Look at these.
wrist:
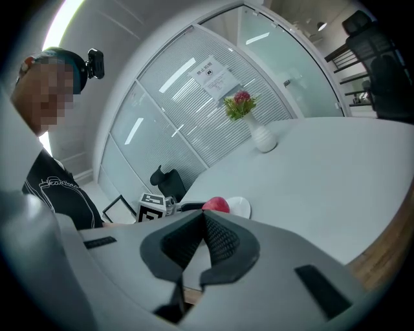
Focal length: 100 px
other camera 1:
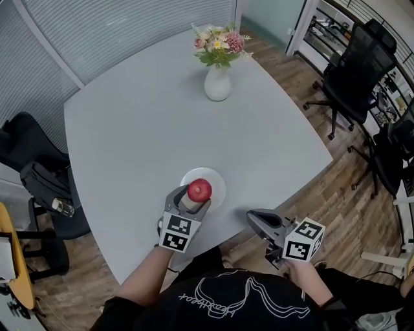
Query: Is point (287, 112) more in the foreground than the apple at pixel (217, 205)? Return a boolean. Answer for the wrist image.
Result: False
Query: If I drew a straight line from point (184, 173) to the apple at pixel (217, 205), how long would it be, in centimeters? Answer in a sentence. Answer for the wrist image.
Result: The distance is about 109.7 centimetres.
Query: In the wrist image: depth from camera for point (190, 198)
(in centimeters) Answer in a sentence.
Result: Its depth is about 66.0 centimetres.
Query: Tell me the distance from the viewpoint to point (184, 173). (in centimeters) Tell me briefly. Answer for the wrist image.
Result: Maybe 127.6 centimetres.
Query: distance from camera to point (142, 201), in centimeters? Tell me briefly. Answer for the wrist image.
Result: Estimated at 17.7 centimetres.
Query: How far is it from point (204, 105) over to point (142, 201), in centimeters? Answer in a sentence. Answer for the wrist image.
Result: They're about 105.6 centimetres apart.
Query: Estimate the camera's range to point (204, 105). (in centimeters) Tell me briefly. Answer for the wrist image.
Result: Depth: 95.8 centimetres.
